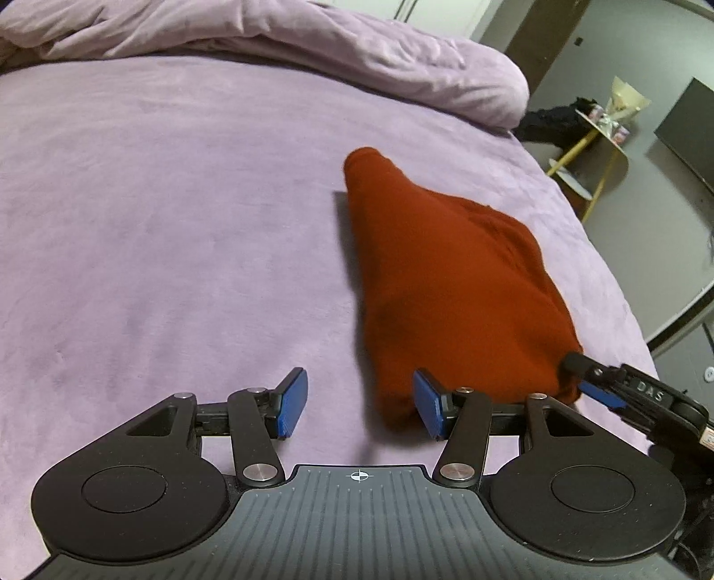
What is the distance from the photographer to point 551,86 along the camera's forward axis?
2037 millimetres

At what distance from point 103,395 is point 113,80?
1.848 ft

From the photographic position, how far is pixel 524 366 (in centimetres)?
20.0

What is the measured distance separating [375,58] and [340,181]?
0.432 metres

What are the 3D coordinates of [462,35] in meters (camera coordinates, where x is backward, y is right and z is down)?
(-1.443, 0.609, -1.521)

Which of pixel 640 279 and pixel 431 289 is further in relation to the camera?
pixel 640 279

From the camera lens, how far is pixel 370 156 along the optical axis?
302mm

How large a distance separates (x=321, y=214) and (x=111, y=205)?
20.0cm

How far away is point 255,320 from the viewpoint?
0.216 metres

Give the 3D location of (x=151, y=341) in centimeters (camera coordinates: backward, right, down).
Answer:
(-17.7, -12.9, 3.0)

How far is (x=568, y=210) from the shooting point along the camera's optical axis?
23.49 inches

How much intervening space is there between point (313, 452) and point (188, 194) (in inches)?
9.51

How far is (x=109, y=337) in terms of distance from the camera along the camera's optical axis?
0.546ft

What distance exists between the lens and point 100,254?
19.7 cm

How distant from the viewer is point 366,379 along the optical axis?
0.215 metres

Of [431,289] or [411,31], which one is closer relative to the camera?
[431,289]

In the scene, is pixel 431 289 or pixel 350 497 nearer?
pixel 350 497

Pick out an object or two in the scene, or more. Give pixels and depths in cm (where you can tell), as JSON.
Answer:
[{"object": "rolled purple duvet", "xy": [357, 49], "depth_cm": 54.7}, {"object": "yellow-legged side table", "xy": [575, 153]}, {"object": "dark red knit garment", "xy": [446, 277], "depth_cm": 21.2}, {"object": "purple bed cover", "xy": [179, 201], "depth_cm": 25.8}]
